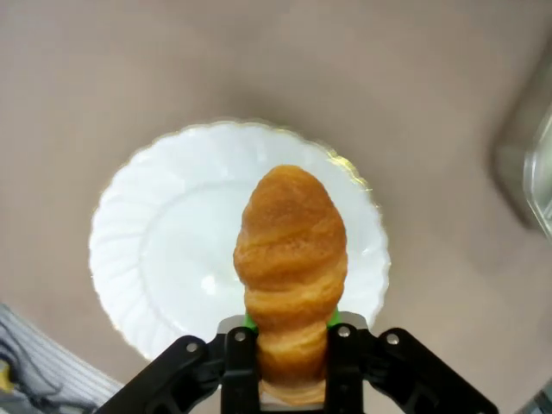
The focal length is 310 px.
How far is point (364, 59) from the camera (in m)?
0.18
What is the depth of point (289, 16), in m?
0.17
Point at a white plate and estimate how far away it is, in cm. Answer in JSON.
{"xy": [167, 219], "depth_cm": 20.2}
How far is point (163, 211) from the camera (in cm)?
19.9
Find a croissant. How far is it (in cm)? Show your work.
Location: (290, 254)
Edges: (238, 275), (342, 294)
Size in the image = √((342 - 238)² + (294 - 275)²) = 106 px
Actual size ≈ 3.7 cm
Distance from the camera = focal length × actual size / size in the image = 310 × 3.7 / 106 = 10.8 cm
